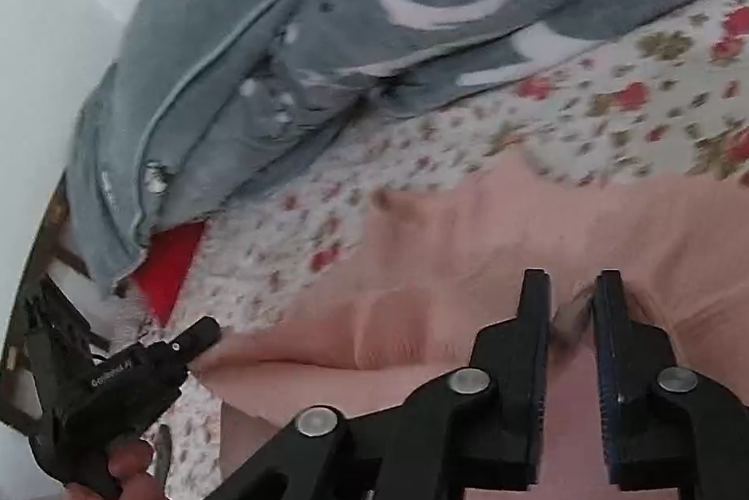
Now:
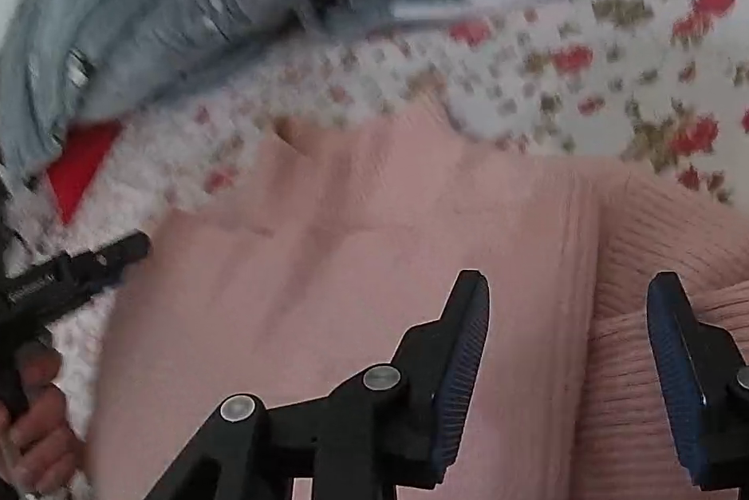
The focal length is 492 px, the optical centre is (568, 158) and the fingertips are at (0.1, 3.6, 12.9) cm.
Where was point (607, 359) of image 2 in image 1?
[693, 341]
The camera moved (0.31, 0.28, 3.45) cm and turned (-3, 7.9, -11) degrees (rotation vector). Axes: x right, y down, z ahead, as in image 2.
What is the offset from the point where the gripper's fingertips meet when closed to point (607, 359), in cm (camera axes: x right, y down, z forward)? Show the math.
Match in image 1: (693, 341)
Lens distortion: too large to triangulate
Depth ≈ 13.2 cm
Right of the camera ≈ 1.1 cm
Down from the camera ≈ 5.8 cm
Offset = (right, down, depth) - fingertips = (1.1, 5.8, 13.2) - (0.1, 3.6, 12.9) = (1.0, 2.2, 0.3) cm
Would the fingertips close on that exact spot? no
